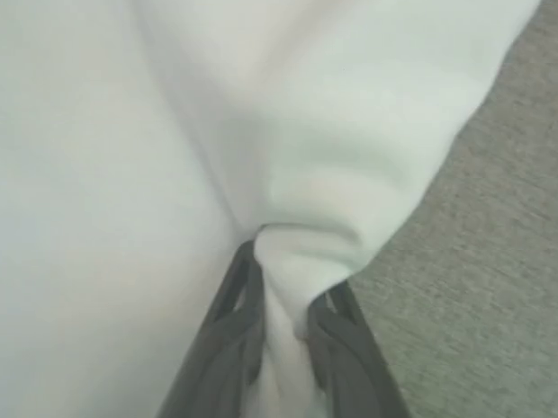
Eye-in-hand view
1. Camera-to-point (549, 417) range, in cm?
Judging by eye, point (549, 417) is 10.7 cm from the camera.
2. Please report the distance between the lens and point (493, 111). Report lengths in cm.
In camera coordinates, point (493, 111) has a depth of 10.9 cm.
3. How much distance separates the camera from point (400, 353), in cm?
The distance between the lens and point (400, 353) is 10.6 cm.
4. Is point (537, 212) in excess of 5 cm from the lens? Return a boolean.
true
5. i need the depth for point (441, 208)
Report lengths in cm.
The camera is separated from point (441, 208) by 10.9 cm.
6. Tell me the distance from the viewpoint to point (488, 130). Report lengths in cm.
Judging by eye, point (488, 130) is 10.9 cm from the camera.
